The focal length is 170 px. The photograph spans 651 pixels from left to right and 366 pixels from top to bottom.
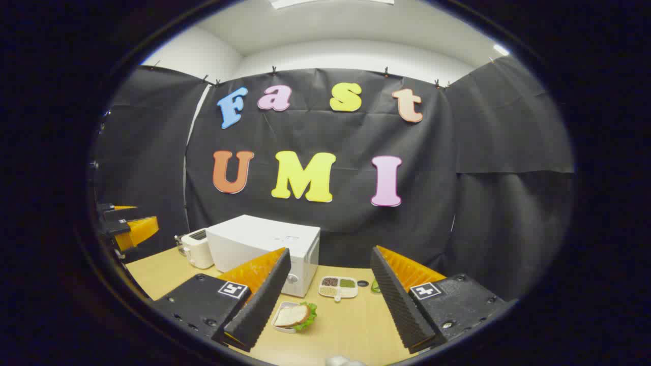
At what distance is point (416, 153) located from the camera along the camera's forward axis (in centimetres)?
77.7

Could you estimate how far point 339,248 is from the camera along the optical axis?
0.859m

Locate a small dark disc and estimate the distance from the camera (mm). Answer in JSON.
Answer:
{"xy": [362, 282], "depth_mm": 586}

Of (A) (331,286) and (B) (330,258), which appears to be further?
(B) (330,258)

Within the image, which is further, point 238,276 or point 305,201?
point 305,201

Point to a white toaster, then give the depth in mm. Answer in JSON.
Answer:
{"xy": [197, 248], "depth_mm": 469}

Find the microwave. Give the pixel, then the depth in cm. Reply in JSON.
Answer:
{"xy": [265, 244], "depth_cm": 46.6}

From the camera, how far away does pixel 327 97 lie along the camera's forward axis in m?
0.849

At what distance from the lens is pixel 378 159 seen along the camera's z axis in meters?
0.826

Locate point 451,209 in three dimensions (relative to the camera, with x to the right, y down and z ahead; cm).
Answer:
(74.3, 14.9, 75.4)

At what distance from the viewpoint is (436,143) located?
76.6cm

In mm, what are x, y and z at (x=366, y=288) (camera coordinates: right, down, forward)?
(162, 483, 540)

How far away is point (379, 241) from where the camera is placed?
0.831 meters

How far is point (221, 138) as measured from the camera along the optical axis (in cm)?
91.3

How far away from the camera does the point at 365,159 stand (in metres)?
0.850

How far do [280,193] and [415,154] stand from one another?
31.59 inches

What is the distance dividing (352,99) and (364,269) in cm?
107.9

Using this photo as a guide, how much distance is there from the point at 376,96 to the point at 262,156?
0.814m

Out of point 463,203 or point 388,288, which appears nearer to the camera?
point 388,288

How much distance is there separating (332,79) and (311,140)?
0.514 meters
